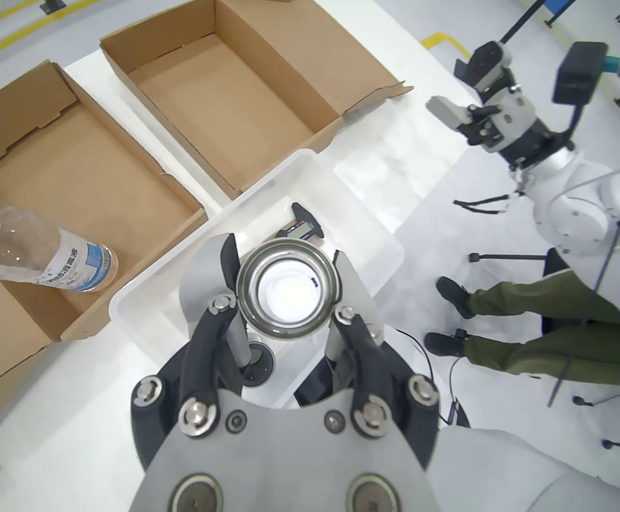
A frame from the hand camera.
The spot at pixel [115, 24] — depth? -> Approx. 1237mm
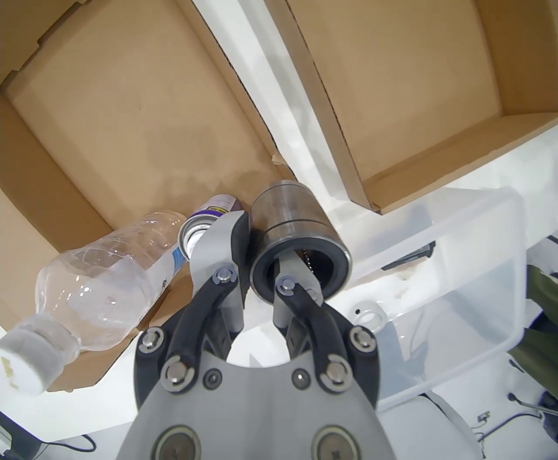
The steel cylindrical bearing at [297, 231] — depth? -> Approx. 110mm
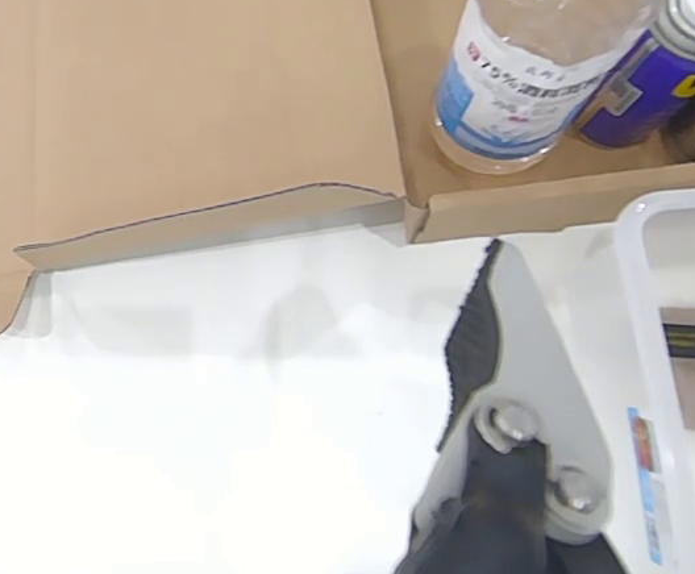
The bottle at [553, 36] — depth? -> Approx. 246mm
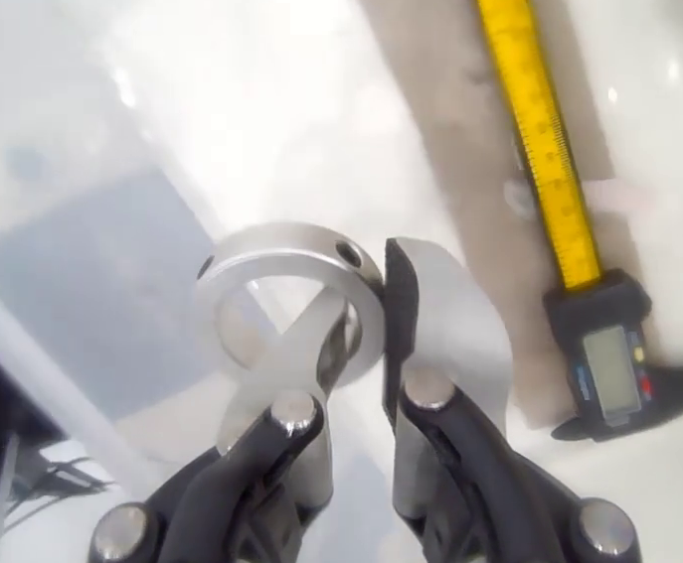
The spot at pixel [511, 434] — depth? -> Approx. 211mm
